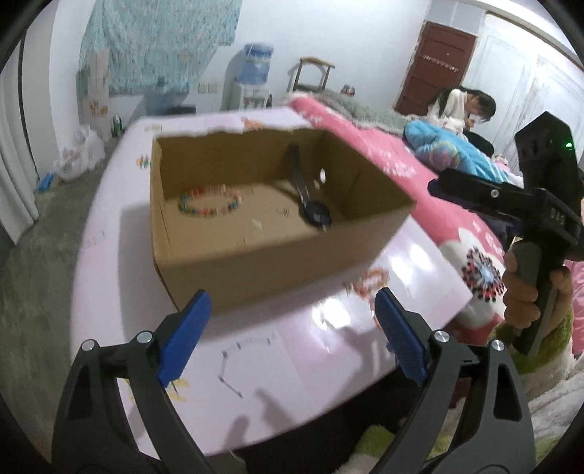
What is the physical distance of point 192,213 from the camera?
1.011 feet

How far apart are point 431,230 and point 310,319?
0.32 meters

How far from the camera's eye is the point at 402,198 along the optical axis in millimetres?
278

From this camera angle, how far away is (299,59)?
1.68m

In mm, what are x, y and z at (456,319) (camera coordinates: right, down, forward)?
(316, 170, 326)

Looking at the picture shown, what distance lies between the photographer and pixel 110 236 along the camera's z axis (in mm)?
242

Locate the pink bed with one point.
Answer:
[419, 197]

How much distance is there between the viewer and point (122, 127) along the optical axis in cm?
132.5

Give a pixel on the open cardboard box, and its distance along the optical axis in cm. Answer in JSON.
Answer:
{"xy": [277, 204], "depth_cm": 36.5}

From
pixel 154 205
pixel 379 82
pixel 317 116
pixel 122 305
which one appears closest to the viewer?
pixel 154 205

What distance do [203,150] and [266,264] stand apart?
213 millimetres

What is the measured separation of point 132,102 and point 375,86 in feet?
8.76

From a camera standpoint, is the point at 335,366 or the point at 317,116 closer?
the point at 335,366

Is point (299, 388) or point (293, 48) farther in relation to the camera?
point (293, 48)

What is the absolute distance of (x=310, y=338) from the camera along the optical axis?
8.94 inches

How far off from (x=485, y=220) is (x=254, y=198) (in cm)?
66.9

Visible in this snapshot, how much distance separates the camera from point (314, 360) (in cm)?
21.0

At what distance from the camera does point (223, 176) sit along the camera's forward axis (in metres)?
0.34

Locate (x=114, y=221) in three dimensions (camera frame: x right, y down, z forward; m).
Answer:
(-0.272, -0.017, 0.260)
